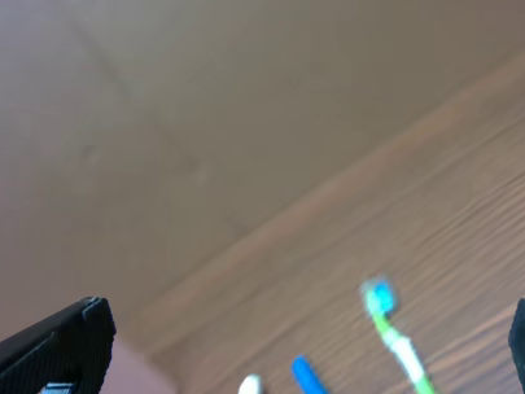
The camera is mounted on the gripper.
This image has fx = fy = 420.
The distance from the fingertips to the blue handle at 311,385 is 26 cm.
